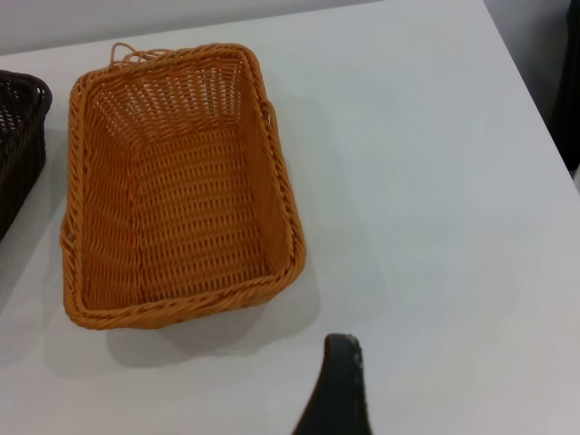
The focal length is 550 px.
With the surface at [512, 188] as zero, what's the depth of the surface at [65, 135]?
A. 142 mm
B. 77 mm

B.

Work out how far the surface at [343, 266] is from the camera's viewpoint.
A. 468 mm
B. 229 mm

A.

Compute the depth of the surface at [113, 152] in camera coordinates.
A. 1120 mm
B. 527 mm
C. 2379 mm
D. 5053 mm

B.

